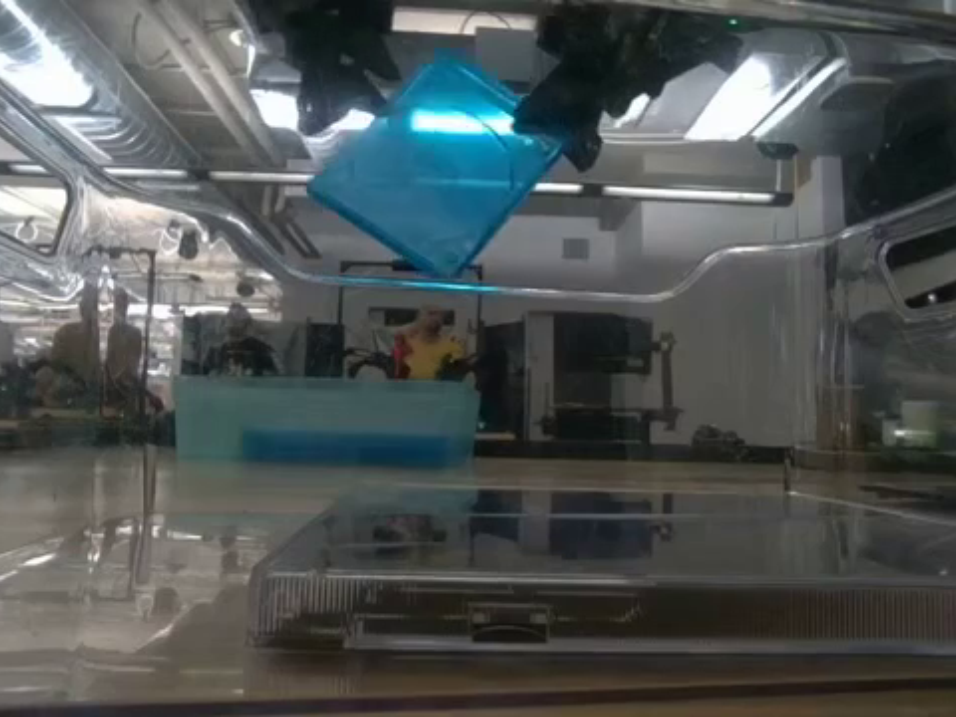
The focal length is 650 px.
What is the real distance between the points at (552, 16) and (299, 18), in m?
0.21
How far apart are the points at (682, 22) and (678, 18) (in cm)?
0.5
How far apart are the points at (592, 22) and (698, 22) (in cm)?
9.1
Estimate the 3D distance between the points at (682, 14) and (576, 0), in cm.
9.1
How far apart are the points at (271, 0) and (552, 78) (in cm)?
23.9
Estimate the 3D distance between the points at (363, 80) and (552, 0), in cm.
17.3
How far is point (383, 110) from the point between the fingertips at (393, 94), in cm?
1.7
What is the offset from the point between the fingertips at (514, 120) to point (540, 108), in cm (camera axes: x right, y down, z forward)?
2.0, -0.6, -1.0
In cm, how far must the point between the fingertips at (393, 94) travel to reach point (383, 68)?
2.4
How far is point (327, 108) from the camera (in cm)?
60.7
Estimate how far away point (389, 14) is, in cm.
58.7
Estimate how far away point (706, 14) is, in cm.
55.0
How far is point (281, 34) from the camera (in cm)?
54.6
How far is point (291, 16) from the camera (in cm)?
52.0
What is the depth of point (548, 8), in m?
0.56
